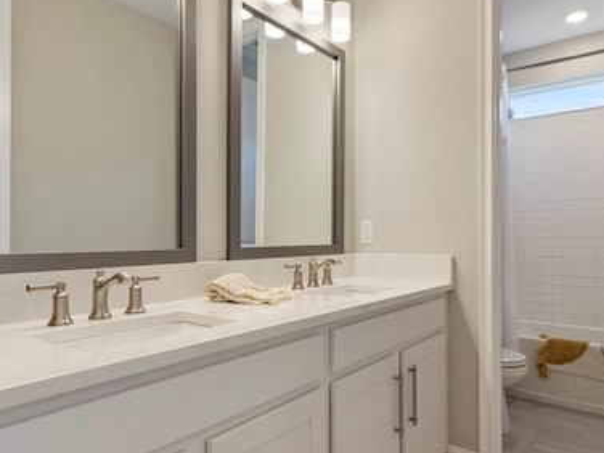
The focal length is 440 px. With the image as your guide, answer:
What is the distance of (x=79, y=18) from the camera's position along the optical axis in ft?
4.37

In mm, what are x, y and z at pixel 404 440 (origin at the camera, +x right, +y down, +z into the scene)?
(379, 787, 1589)

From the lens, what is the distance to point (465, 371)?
1.93 meters

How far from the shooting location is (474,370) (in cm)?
190

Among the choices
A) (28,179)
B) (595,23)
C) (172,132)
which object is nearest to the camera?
(28,179)

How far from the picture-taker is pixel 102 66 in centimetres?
138

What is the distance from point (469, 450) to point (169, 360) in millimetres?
1618

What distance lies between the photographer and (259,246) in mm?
1811

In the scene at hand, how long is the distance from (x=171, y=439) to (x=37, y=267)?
614mm

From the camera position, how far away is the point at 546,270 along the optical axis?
3.42 metres

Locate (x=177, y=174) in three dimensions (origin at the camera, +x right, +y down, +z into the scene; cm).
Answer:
(-41, -17, 152)

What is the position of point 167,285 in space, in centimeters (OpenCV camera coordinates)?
(-42, 19, 144)

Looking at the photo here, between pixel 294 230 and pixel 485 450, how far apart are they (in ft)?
4.16

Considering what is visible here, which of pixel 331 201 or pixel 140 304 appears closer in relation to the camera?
pixel 140 304

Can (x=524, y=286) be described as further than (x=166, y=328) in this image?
Yes

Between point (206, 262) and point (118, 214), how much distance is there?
0.33 metres

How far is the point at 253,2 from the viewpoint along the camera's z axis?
5.78ft

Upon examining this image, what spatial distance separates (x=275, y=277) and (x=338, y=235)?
1.61ft

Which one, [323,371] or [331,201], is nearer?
[323,371]

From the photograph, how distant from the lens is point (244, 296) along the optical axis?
142cm

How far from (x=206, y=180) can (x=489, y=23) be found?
1.38 m

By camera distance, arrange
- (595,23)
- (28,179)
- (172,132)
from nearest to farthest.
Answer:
1. (28,179)
2. (172,132)
3. (595,23)

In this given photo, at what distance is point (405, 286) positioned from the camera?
1849 mm
